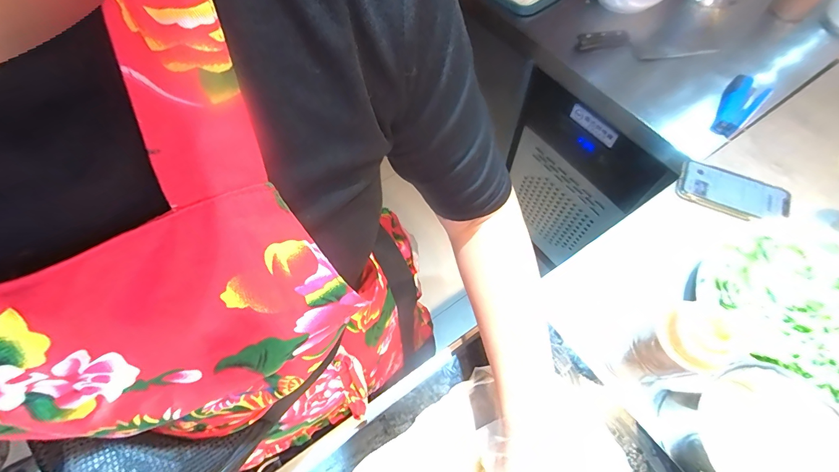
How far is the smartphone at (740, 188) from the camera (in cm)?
56.8
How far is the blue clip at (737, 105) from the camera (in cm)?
63.6
